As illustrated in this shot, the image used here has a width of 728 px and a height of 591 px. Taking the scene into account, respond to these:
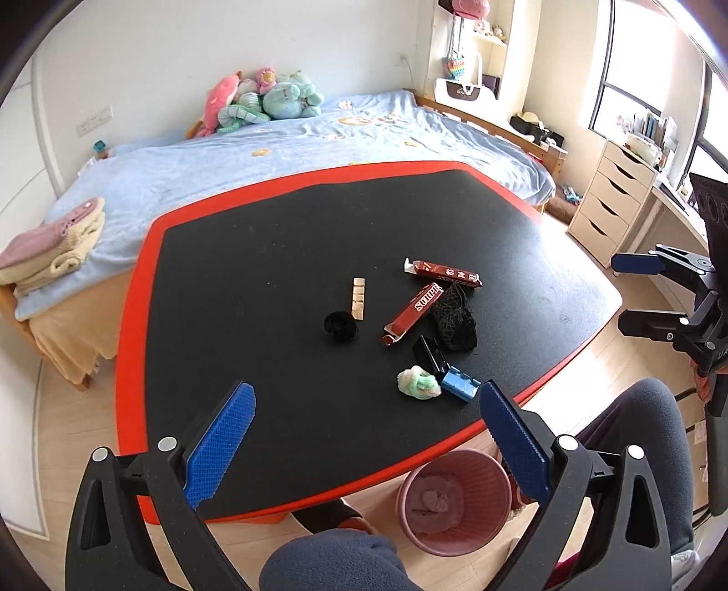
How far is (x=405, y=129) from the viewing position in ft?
3.305

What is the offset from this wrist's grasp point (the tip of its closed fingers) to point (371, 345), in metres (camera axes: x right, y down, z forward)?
(0.004, 0.001, 0.136)

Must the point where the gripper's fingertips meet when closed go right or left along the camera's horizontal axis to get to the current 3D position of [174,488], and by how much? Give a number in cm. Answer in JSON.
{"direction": "left", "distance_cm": 4.8}

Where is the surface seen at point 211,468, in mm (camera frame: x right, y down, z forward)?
(-49, 51, 67)

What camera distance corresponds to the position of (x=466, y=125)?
3.416 feet

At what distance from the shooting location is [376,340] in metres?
0.270

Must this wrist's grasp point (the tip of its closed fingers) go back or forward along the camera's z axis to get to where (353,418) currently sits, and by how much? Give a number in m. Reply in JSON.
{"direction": "forward", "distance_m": 0.090}

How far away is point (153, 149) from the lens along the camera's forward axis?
81.0 centimetres

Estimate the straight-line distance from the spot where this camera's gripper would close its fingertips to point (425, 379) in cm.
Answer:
11.2

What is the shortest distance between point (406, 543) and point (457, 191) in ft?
2.522

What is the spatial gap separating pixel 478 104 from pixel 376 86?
67.8 centimetres

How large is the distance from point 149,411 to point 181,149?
1163 millimetres

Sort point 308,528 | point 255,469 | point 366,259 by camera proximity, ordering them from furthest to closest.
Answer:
point 308,528 → point 366,259 → point 255,469

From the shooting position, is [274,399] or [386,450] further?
[274,399]

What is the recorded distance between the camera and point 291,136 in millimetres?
879

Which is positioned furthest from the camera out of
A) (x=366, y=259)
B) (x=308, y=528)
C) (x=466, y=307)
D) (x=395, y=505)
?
(x=395, y=505)

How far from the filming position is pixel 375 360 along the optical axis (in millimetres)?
256

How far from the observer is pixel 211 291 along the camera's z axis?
299mm

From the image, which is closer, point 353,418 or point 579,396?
point 353,418

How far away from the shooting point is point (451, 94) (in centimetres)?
127.4

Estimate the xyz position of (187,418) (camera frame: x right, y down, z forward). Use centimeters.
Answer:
(-16.4, 10.1, 20.2)

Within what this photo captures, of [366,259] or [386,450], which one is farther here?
[366,259]

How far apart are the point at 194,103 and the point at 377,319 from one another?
5.174 ft

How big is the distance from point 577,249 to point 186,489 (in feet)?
1.938

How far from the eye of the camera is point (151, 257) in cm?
33.6

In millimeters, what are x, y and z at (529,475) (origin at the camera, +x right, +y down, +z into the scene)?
(48, 50, 62)

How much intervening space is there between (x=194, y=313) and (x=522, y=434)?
322 mm
